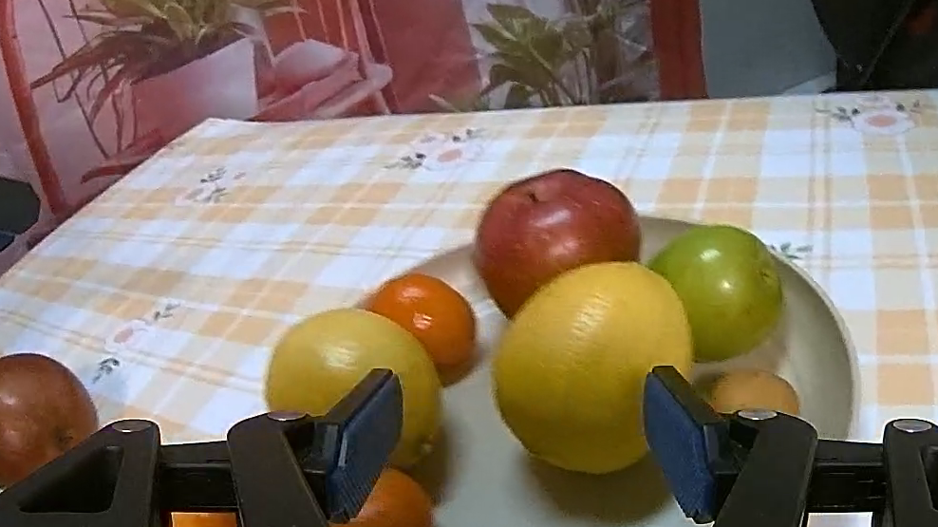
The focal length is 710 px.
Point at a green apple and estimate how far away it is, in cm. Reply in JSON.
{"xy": [722, 289], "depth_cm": 21.1}
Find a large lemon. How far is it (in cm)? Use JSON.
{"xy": [594, 369], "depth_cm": 18.2}
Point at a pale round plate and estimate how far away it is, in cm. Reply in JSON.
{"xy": [827, 322], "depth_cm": 20.8}
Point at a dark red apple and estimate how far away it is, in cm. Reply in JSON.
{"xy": [27, 417], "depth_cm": 22.4}
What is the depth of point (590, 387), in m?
0.181
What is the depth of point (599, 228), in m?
0.233
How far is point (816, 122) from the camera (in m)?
0.382
